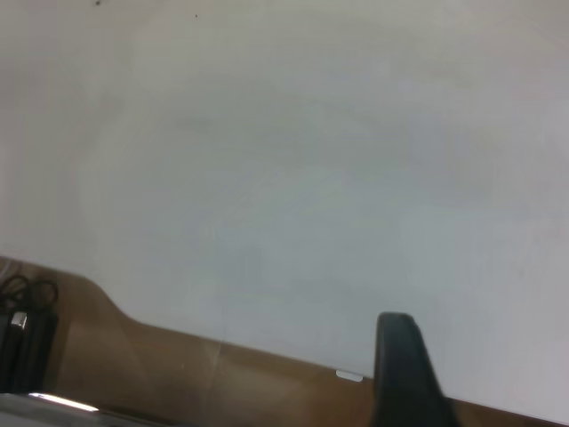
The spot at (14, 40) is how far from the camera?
496 mm
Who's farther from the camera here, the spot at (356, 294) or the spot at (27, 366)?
the spot at (27, 366)
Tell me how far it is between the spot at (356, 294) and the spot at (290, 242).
68 mm
